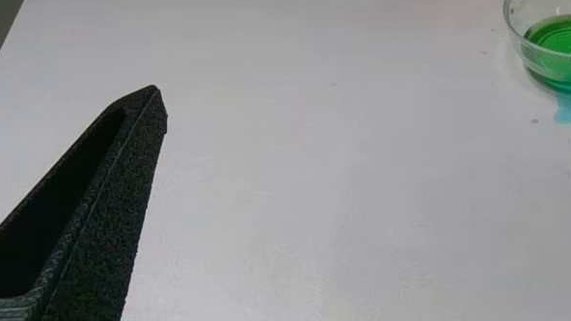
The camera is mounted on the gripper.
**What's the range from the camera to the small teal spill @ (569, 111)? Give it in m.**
I'd estimate 0.344m.

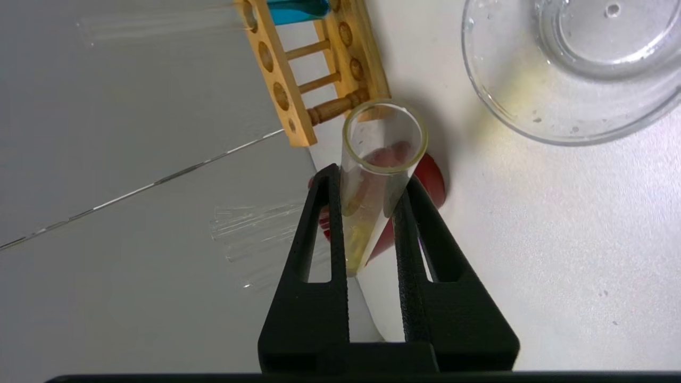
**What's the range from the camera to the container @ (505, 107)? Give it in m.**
I'd estimate 0.169m.

